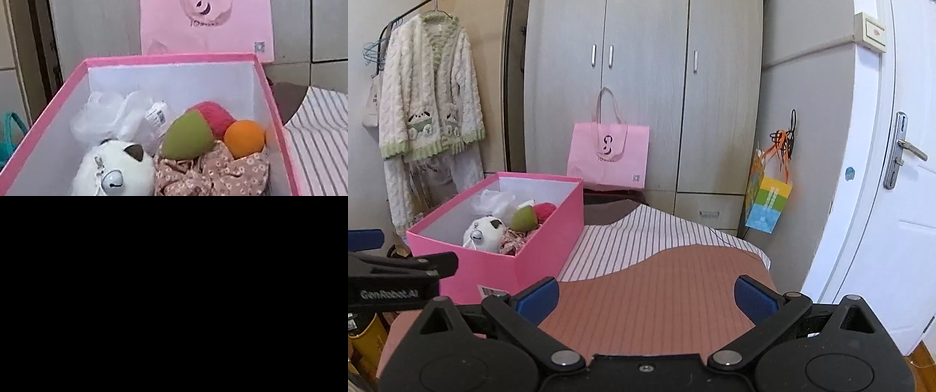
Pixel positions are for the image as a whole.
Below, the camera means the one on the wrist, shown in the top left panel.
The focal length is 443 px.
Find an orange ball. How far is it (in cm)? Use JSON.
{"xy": [245, 135], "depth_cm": 41.3}
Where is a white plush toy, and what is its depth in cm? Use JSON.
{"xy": [117, 173], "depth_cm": 36.0}
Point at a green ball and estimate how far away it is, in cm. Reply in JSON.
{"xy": [186, 135], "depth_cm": 40.8}
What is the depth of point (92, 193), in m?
0.36
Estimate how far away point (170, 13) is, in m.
1.03
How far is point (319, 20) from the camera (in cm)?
117.4
